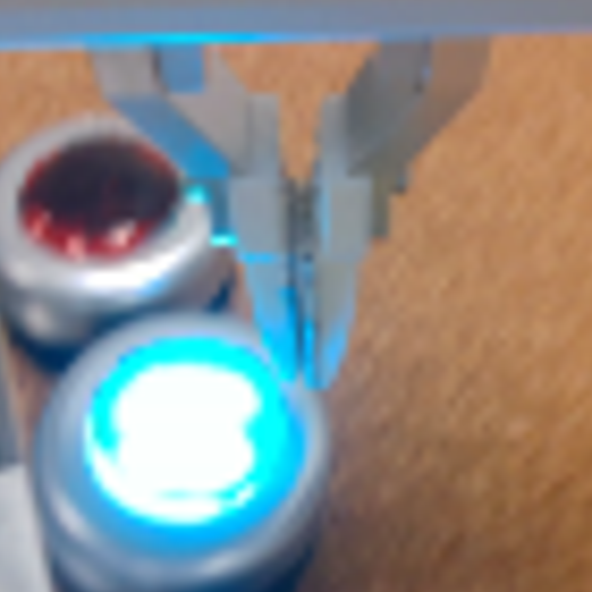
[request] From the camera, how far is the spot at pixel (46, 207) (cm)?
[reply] 23.5
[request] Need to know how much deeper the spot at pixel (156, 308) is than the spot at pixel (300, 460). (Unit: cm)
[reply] 3.2
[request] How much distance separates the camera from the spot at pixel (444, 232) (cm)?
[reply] 28.9
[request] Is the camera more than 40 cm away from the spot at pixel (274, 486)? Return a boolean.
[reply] false
